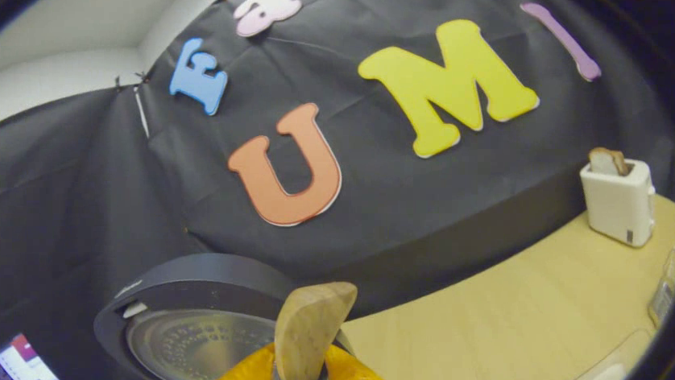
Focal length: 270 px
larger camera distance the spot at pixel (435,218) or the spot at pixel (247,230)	the spot at pixel (247,230)
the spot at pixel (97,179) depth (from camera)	675mm
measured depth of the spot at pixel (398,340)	482mm
